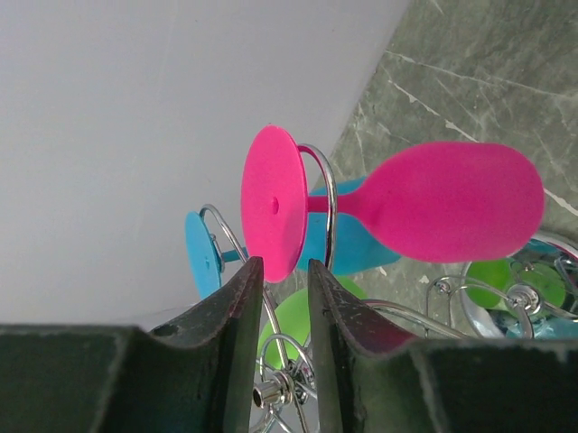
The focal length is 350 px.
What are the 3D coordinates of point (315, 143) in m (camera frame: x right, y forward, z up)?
(0.047, 0.600, 0.127)

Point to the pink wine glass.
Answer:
[452, 213]

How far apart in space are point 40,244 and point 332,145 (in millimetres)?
473

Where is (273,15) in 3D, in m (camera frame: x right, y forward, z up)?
(-0.018, 0.425, 0.246)

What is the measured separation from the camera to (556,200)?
0.356 metres

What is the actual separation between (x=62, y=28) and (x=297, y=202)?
0.343m

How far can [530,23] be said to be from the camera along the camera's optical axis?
1.218 ft

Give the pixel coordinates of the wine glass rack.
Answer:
(331, 196)

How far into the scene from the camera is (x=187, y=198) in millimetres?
555

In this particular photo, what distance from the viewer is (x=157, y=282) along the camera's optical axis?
65.4 cm

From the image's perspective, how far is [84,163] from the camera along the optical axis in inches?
17.32

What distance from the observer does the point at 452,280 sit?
0.446 m

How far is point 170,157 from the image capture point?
49.3 centimetres

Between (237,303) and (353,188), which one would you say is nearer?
(237,303)

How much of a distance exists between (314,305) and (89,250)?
52.1 centimetres

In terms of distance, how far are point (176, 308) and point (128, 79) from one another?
0.476 meters

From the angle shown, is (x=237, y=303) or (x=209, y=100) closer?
(x=237, y=303)

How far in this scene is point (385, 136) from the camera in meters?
0.533

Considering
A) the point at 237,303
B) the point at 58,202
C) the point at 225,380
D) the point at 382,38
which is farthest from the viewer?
the point at 382,38
